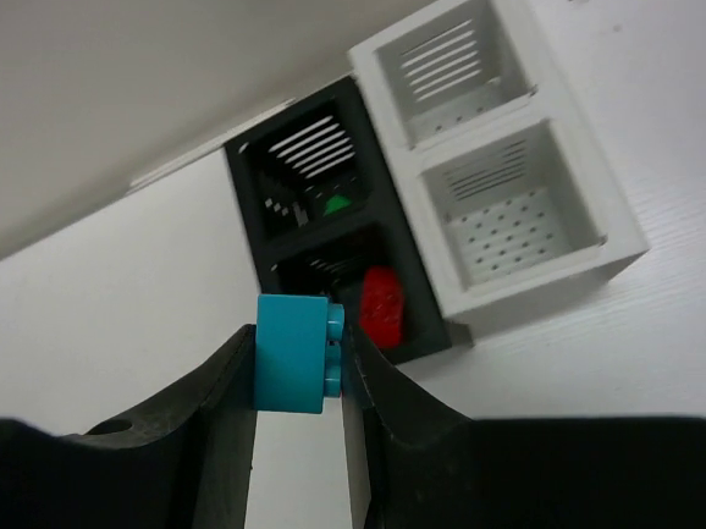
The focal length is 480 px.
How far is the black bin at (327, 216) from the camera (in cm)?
31.7
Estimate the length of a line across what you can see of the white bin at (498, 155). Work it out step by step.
True size ≈ 10.7 cm
Opposite edges: (400, 193), (580, 106)
Apparent size = √((580 - 400)² + (193 - 106)²) = 200 px
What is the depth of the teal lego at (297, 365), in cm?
12.3
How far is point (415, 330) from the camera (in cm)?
27.7
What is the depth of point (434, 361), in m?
0.396
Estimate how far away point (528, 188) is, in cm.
35.7
